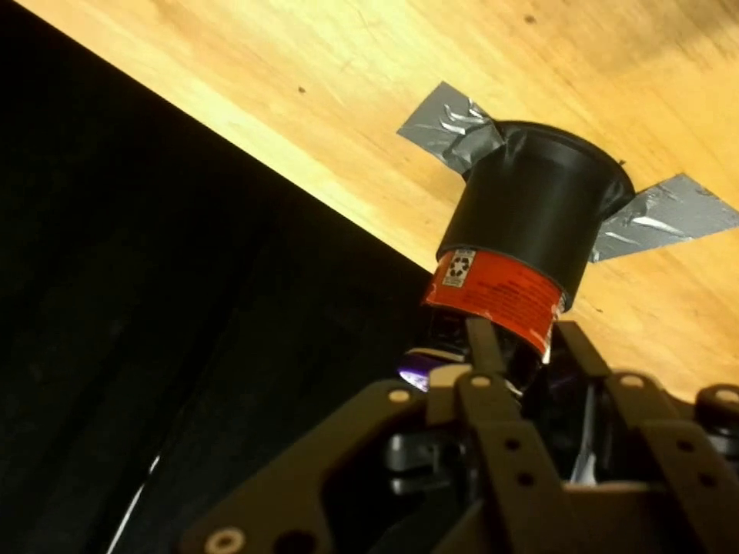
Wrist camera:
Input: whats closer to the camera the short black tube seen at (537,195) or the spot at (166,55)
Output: The short black tube seen at (537,195)
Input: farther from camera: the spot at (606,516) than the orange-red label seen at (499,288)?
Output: No
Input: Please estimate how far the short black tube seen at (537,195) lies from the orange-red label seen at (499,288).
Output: 0.053 metres
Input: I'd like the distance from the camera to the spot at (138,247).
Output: 0.732 metres
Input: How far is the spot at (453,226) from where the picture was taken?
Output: 0.297 metres
